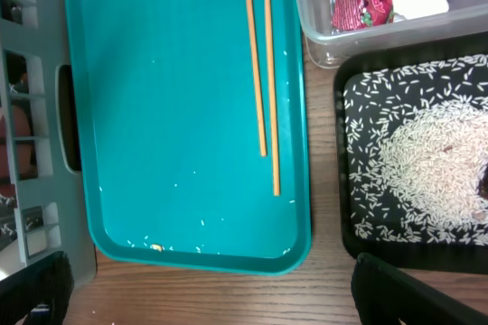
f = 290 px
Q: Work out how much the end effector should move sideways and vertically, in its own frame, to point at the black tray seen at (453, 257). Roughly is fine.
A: Right: 0.22 meters, down: 0.12 meters.
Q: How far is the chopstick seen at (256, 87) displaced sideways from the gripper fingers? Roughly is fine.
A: Right: 0.05 meters.
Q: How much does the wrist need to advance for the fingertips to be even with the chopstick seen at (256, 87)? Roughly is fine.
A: 0.25 meters.
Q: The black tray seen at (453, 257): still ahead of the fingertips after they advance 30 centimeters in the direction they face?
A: No.
